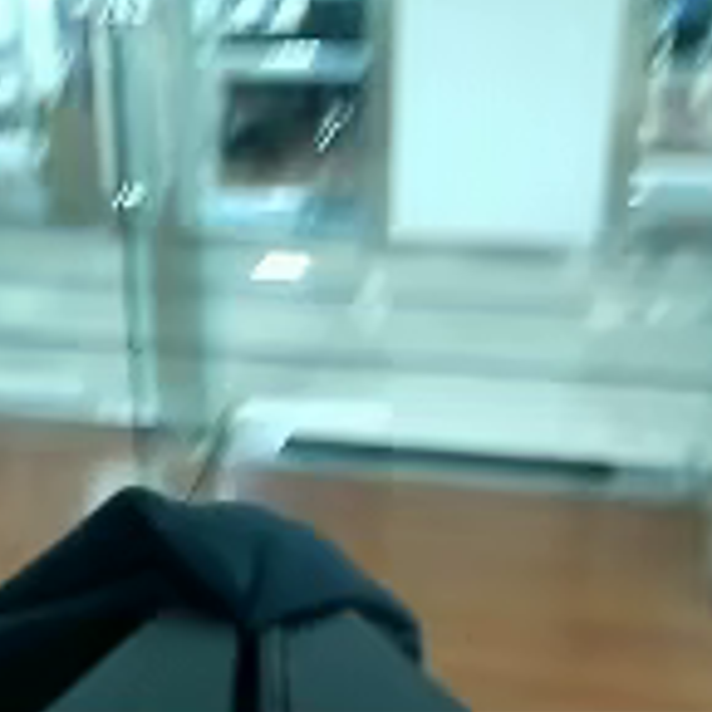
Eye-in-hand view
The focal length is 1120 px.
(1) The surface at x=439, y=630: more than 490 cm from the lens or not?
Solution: no
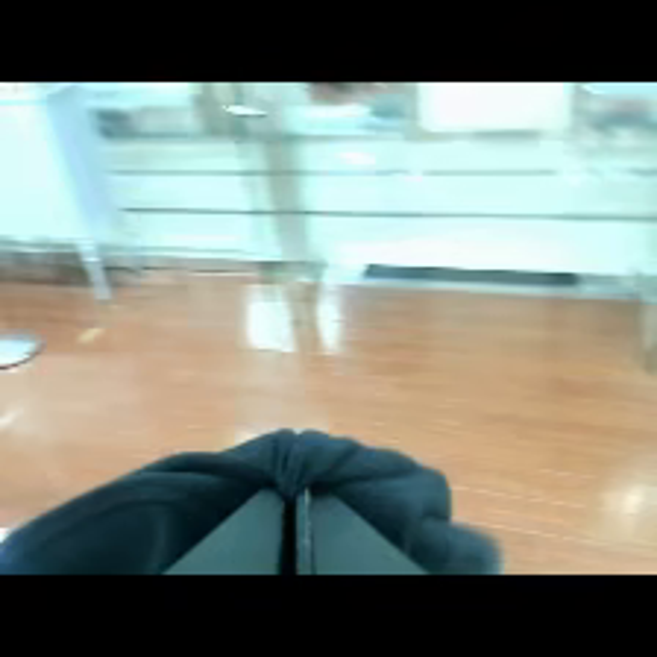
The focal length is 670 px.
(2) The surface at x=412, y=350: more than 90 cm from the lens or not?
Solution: yes
